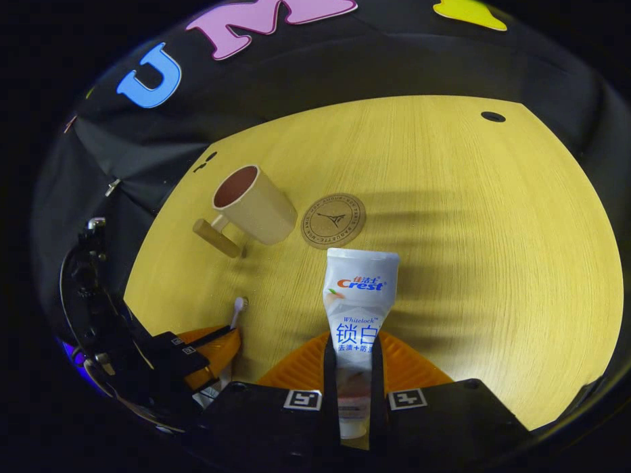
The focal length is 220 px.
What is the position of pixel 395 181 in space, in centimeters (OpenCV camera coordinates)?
(10.8, -8.7, 27.6)

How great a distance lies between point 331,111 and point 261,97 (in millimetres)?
221

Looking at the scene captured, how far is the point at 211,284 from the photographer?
325 mm

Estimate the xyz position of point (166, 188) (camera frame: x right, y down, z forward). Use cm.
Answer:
(-69.6, -25.1, 80.6)

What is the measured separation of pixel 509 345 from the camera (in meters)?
0.11

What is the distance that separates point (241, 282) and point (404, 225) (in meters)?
0.24

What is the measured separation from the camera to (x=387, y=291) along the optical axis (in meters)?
0.13

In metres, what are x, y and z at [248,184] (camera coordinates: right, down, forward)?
(-0.096, -0.083, 0.290)

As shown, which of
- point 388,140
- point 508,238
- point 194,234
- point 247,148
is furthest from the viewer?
point 247,148

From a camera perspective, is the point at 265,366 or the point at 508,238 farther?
the point at 265,366

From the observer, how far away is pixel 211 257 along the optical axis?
0.36 m

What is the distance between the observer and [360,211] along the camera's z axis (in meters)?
0.27

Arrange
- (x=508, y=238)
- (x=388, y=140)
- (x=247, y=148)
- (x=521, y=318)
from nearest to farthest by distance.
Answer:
(x=521, y=318) → (x=508, y=238) → (x=388, y=140) → (x=247, y=148)

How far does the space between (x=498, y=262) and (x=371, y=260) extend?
0.15 meters

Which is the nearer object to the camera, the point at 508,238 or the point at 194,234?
the point at 508,238

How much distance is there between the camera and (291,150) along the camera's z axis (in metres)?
0.44

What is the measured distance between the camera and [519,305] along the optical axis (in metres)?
0.13

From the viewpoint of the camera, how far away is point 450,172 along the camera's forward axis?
9.60 inches

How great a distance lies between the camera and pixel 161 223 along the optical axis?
1.945 feet

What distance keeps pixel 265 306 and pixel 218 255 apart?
0.16m

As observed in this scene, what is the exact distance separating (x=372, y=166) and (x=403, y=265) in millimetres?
186

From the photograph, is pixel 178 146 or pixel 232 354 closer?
pixel 232 354

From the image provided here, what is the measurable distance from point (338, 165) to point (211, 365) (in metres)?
0.37
